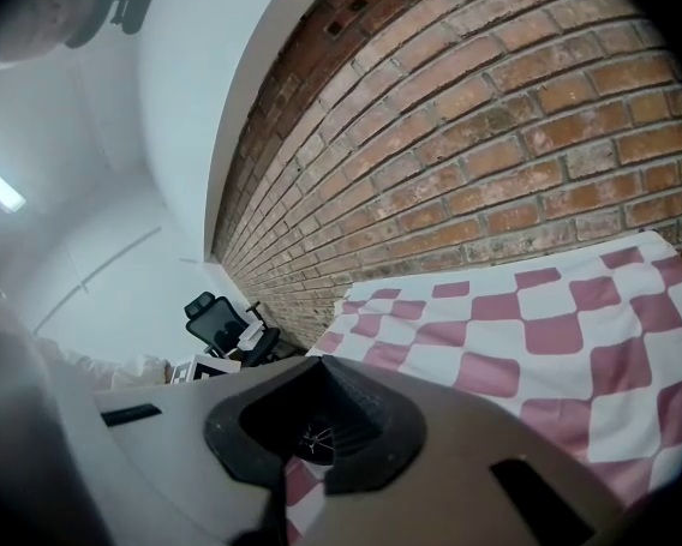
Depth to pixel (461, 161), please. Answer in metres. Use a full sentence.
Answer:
Pixel (461, 161) appears at a camera distance of 0.277 m.
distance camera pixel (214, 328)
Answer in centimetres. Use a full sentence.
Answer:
The distance from the camera to pixel (214, 328) is 149.6 cm.
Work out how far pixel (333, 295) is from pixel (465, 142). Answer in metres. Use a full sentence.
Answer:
As the crow flies, pixel (333, 295) to pixel (465, 142) is 0.701 m.
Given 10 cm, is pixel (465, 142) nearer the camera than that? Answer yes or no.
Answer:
No
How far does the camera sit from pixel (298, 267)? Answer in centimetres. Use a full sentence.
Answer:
Seen from the camera, pixel (298, 267) lies at a depth of 83.8 cm.
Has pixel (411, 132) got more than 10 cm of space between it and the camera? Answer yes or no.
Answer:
Yes
